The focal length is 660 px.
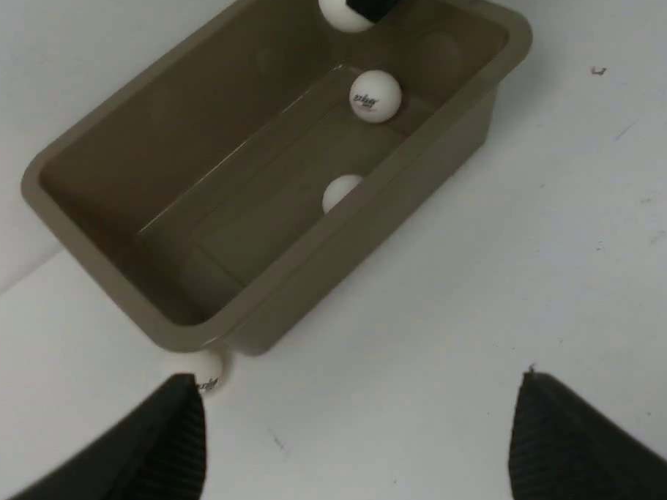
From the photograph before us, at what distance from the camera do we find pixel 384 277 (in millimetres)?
449

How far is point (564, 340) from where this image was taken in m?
0.39

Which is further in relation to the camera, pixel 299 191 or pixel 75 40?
pixel 299 191

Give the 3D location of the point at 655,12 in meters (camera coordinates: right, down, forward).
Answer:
(0.268, -0.198, 0.552)

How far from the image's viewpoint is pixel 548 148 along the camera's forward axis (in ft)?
1.60

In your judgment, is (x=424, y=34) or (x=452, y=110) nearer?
(x=452, y=110)

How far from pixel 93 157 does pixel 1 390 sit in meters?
0.17

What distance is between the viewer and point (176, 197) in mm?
530

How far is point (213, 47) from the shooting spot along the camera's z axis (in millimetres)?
490

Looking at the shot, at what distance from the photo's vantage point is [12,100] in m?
0.45

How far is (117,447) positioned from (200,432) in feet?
0.09

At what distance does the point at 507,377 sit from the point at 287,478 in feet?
0.46

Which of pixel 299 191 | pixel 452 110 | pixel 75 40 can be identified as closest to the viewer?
pixel 452 110

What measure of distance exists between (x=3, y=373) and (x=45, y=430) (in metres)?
0.07

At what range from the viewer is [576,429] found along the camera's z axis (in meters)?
0.09

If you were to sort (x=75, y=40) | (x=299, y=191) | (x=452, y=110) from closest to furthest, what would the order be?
(x=452, y=110) → (x=75, y=40) → (x=299, y=191)

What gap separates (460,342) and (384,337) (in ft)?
0.16

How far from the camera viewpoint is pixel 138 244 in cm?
51.1

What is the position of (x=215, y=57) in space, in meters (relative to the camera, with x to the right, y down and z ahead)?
(-0.088, -0.143, 0.495)

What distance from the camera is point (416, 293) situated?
0.44m

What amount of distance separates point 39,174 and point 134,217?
0.281ft

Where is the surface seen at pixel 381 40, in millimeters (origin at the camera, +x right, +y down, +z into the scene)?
(36, -160, 507)

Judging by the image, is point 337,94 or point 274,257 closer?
point 274,257
